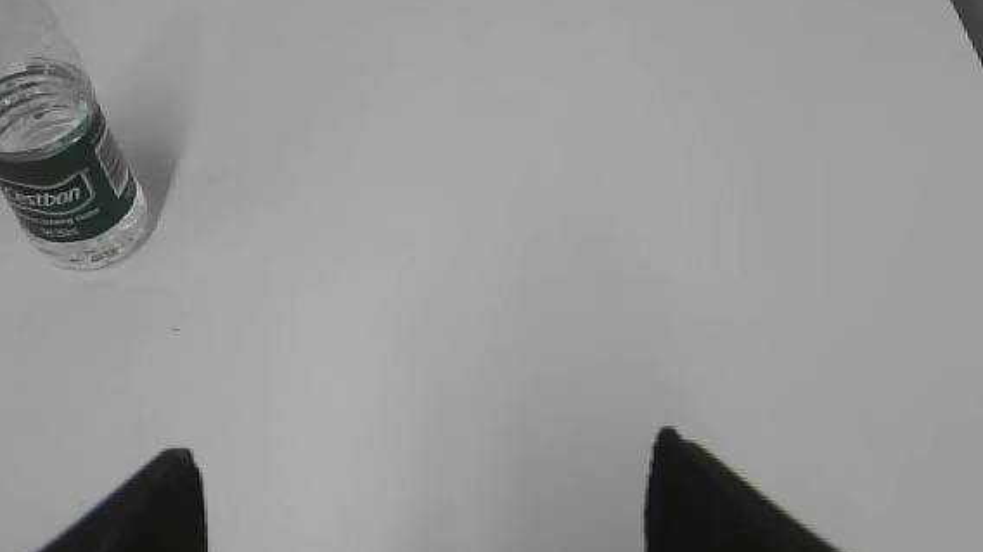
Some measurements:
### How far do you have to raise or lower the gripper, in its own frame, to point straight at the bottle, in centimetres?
up 2.0 centimeters

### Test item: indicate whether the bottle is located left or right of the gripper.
left

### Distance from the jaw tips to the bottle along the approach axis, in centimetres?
25.4 centimeters

